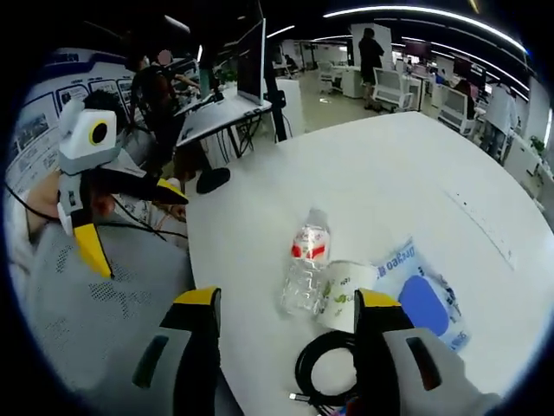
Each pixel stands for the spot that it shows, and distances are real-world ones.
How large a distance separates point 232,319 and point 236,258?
10.7 cm

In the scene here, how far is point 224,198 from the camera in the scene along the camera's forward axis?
0.417m

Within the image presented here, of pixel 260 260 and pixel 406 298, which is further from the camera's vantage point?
pixel 260 260

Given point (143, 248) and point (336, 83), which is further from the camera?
point (336, 83)

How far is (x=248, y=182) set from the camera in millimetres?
442

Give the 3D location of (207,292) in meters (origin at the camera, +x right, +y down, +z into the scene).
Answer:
(-0.046, 0.048, 0.094)

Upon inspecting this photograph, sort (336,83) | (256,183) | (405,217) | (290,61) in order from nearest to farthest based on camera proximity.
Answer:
(405,217), (256,183), (336,83), (290,61)

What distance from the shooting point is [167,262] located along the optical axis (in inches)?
10.75

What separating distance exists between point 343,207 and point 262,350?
0.284 metres

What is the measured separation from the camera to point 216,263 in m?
0.300

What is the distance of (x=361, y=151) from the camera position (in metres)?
0.470

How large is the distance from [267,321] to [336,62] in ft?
18.813

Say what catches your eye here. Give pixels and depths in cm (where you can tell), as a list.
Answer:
- monitor [251,61]: 38.0 cm
- bottle [305,264]: 22.2 cm
- person [370,52]
- table [389,165]: 41.2 cm

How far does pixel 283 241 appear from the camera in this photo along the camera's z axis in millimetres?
312

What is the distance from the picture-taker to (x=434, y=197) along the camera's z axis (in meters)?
0.317

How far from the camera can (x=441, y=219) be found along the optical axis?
27.6 centimetres

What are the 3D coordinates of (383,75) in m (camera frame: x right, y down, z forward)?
(1.374, -1.883, 1.728)

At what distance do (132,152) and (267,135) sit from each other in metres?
1.858
